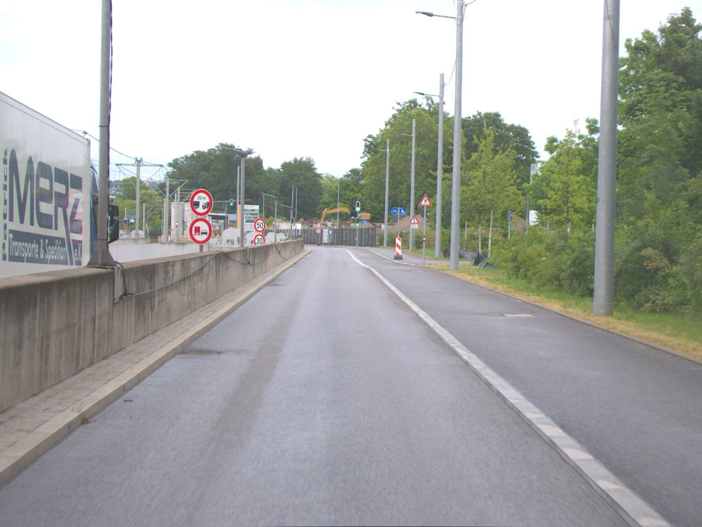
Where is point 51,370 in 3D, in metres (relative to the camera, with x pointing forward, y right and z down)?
(12.69, -2.52, 0.90)

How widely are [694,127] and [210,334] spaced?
807 inches

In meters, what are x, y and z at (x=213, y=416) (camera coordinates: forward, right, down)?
(11.91, -1.09, 1.20)

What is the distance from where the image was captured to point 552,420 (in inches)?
454

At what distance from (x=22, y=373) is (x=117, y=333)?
471 cm

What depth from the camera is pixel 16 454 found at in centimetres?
930

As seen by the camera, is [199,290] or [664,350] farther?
[199,290]

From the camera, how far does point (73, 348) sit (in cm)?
1370

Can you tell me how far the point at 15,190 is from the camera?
19396mm

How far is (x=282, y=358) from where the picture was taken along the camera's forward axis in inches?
681

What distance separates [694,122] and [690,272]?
40.3 feet

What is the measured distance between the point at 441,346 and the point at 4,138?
6.06 m

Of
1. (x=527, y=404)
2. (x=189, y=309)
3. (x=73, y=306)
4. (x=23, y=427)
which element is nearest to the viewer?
(x=23, y=427)

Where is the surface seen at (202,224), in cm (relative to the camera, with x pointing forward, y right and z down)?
(3241, -320, -83)

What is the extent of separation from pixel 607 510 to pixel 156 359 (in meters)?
8.61

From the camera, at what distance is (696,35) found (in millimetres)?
44825

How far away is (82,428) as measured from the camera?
1099cm

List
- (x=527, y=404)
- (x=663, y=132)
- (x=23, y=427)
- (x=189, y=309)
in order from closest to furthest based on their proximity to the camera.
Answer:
1. (x=23, y=427)
2. (x=527, y=404)
3. (x=189, y=309)
4. (x=663, y=132)

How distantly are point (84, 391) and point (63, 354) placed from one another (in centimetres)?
64

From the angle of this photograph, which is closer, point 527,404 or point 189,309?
point 527,404

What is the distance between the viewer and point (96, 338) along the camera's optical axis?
14884 mm

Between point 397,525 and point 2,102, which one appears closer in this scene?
point 397,525

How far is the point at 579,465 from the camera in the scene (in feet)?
31.5
